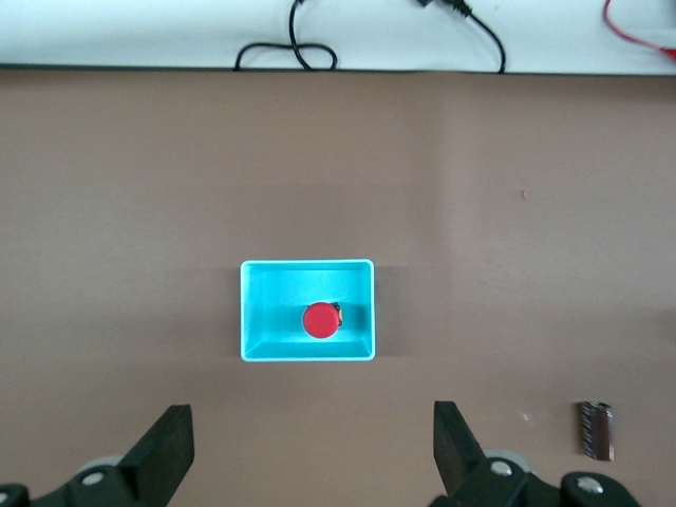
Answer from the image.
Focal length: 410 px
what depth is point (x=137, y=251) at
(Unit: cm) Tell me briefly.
In camera coordinates, point (x=137, y=251) has a depth of 51.6 centimeters.
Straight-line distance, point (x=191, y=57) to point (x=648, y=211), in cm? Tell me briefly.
Going straight from point (x=191, y=57) to point (x=648, y=211) covers 61.5 centimeters.
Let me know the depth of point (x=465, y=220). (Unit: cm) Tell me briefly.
Relative to the camera, point (x=465, y=220) sits at a depth of 51.3 centimeters.
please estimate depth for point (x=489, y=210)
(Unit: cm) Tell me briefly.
Relative to the camera, point (x=489, y=210) sits at a depth of 51.3 centimeters.
